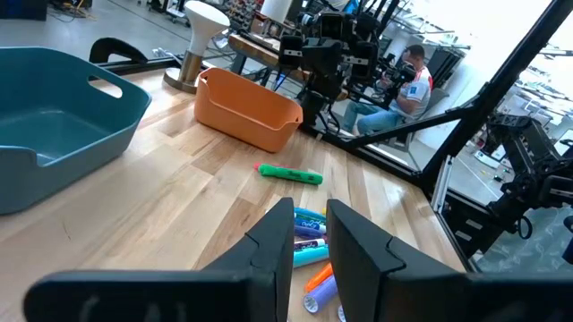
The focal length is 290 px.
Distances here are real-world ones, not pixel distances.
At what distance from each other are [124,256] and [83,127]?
21.2 cm

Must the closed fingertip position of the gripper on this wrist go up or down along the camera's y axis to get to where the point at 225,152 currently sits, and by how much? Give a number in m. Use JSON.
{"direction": "up", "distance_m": 0.038}

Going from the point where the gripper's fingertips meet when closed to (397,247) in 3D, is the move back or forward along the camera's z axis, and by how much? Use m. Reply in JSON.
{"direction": "back", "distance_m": 0.040}

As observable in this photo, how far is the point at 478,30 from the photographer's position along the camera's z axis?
354.9 centimetres

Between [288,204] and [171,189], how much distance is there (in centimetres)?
29.1

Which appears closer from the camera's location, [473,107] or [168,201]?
[168,201]

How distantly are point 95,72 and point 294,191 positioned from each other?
0.320 meters

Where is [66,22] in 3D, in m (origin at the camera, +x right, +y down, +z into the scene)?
(-2.422, -1.543, 3.137)

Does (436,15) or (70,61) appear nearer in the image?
(70,61)

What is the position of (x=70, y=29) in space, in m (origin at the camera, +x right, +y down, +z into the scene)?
(-2.291, -1.408, 3.015)

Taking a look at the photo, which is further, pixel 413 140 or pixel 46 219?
pixel 413 140

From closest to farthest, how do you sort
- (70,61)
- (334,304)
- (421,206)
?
(334,304) < (70,61) < (421,206)

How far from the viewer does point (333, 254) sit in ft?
0.310

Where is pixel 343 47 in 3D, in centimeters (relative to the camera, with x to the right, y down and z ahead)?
(10.2, -21.5, 53.5)

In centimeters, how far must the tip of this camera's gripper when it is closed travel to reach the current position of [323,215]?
35.1

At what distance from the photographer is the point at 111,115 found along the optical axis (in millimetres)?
373

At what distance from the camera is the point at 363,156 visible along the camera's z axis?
77.3 cm

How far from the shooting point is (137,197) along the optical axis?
0.318m

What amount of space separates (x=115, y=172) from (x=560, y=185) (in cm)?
95.7

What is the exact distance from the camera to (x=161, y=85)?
608 mm

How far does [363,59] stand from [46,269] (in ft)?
1.682

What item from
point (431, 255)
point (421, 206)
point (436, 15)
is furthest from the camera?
point (436, 15)

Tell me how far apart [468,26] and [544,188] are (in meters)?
3.713

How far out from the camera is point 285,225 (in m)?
0.080

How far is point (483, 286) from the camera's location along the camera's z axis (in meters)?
0.036

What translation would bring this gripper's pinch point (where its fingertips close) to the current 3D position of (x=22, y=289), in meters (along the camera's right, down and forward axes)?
(-0.195, 0.069, 0.091)

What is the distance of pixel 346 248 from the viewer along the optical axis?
82 millimetres
